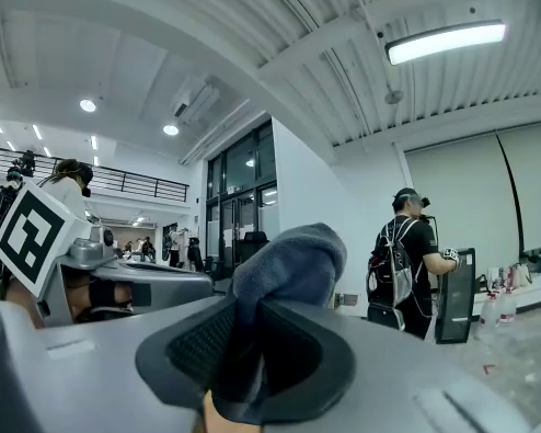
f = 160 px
**Tell me the distance between the camera and pixel column 127, row 112. In m, please.**
4.33

**How long would a straight line from pixel column 347, row 303 to pixel column 227, row 202 be? In m, please.**
4.88

**Judging from the image, how far is pixel column 171, row 133 from pixel column 332, row 87? In m, please.**
6.53

**I'd like the distance from the camera to pixel column 332, row 87. In m, please.**
1.68

**what depth is pixel column 171, row 133 at
In m, please.**
5.68

**what depth is pixel column 227, row 202 at
In m, please.**
5.90

